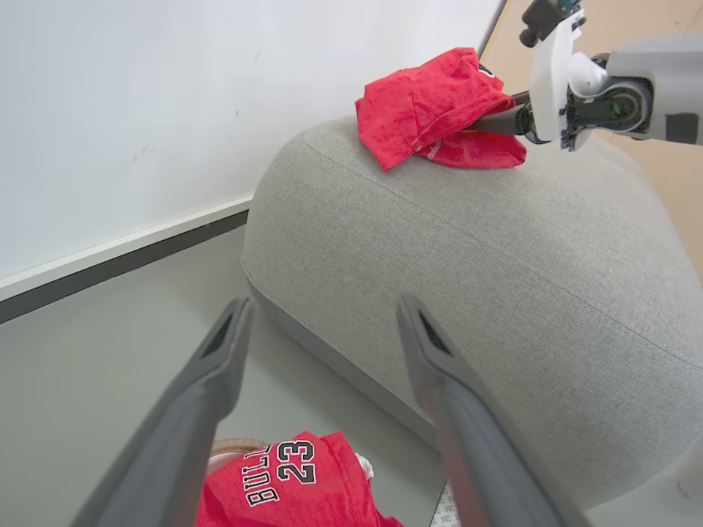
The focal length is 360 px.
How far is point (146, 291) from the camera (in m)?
0.603
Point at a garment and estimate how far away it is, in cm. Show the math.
Position in the image: (422, 103)
Opposite edges: (358, 120), (514, 104)
Size in the image = √((514 - 358)² + (120 - 104)²) = 157 px
Real size ≈ 16.6 cm
Distance = focal length · real size / size in the image = 360 · 16.6 / 157 = 38.1 cm
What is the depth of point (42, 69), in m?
0.370
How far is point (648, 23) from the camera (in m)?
1.028
